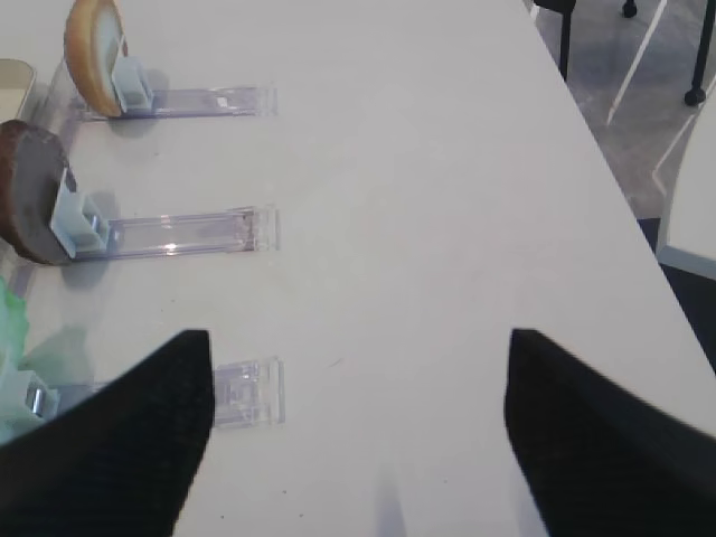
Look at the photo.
[request] depth of the meat patty at 33,190
[reply] Looks like 332 millimeters.
[request] Kindly provide the distance between the meat patty at 33,190 and the spot at 529,107.
[reply] Approximately 392 millimeters.
[request] Can you tell me which is farther away, the spot at 335,445 or the spot at 265,50?
[reply] It would be the spot at 265,50.
[request] i need the depth for the spot at 77,247
[reply] The camera is 374 millimeters from the spot at 77,247.
[request] distance from camera to the spot at 433,446?
[reply] Approximately 309 millimeters.
[request] Could you check which is nearer to the camera, the spot at 693,432 or the spot at 529,107?
[reply] That would be the spot at 693,432.
